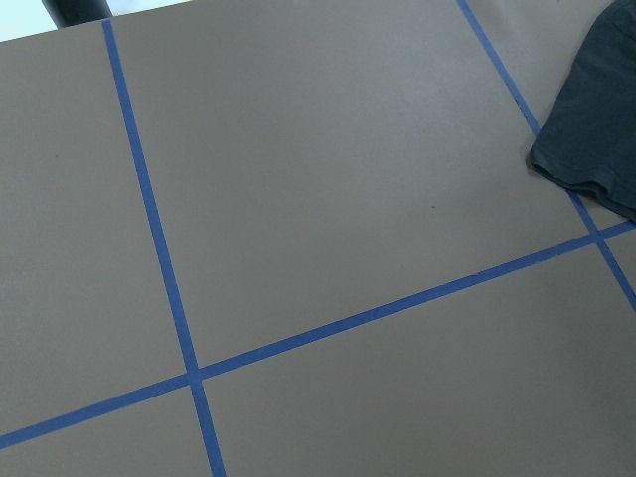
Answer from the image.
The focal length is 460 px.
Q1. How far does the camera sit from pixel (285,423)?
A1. 381 millimetres.

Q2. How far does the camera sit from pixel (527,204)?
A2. 464 millimetres.

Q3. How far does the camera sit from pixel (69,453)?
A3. 364 millimetres.

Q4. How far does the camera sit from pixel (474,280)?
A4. 433 millimetres.

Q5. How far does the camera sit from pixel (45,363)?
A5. 385 millimetres.

